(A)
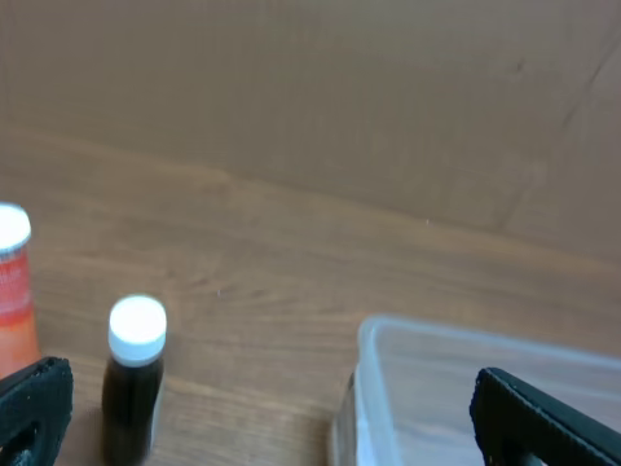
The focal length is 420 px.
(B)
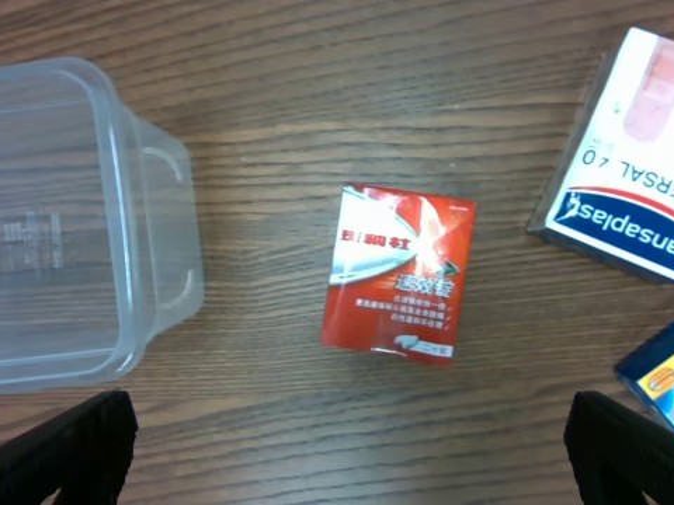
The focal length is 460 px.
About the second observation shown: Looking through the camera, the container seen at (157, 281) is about 21.5 centimetres away.
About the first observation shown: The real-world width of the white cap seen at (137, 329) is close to 2.9 centimetres.
